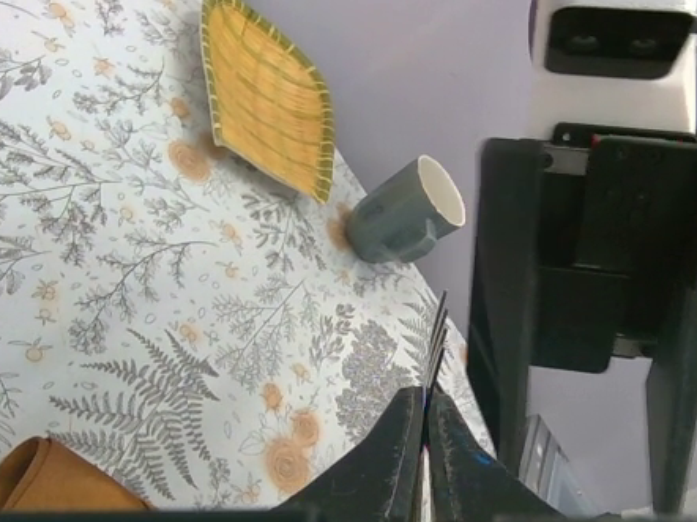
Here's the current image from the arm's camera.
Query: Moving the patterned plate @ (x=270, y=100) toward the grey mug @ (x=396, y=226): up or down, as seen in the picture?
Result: down
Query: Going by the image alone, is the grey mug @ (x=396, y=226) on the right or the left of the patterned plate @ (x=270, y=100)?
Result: right
